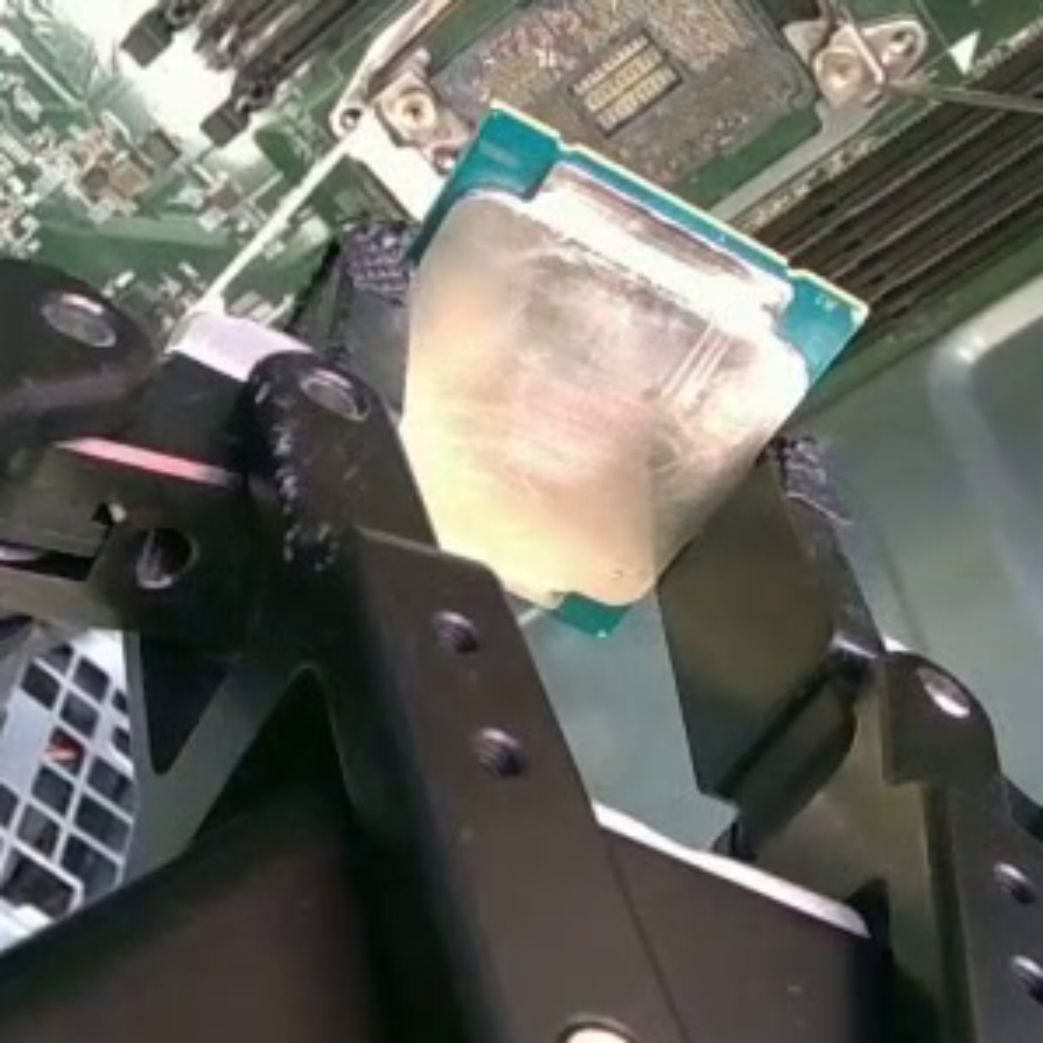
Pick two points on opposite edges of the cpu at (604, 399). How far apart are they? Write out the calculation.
Actual span: about 4.1 cm
Edges: (407, 289), (740, 475)
Span in pixels = sqrt((740 - 407)^2 + (475 - 289)^2) = 381 px
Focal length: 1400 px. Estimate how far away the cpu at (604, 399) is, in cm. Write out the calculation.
Distance = focal length * actual span / span in pixels = 1400 * 4.1 / 381 = 15.1 cm
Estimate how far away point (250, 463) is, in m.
0.109
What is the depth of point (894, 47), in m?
0.270
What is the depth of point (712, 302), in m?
0.139
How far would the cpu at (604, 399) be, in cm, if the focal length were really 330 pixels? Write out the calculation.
Distance = focal length * actual span / span in pixels = 330 * 4.1 / 381 = 3.6 cm
